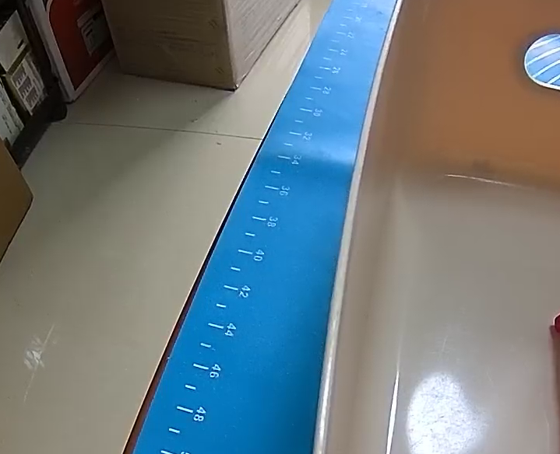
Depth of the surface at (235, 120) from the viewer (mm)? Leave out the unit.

975

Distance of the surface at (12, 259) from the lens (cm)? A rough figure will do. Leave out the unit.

83

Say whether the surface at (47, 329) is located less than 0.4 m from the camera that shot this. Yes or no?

No.

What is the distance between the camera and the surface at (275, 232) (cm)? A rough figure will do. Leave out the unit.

28

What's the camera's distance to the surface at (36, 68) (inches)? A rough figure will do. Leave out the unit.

36

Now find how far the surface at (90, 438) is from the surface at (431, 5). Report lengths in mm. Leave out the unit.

642

